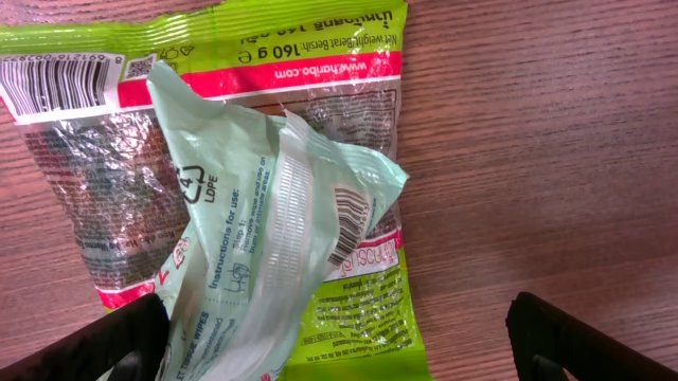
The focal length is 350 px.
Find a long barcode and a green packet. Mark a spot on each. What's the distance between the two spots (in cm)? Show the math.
Long barcode: at (50, 85), depth ≈ 10.9 cm
Green packet: at (292, 191), depth ≈ 9.9 cm
Gap across the image ≈ 8.7 cm
Depth gap = 10.9 - 9.9 = 1.0 cm
Distance = sqrt(gap across the image^2 + depth gap^2) = sqrt(8.7^2 + 1.0^2) = 8.8 cm
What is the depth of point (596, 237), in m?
0.171
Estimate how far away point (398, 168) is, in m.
0.122
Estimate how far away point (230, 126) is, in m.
0.096
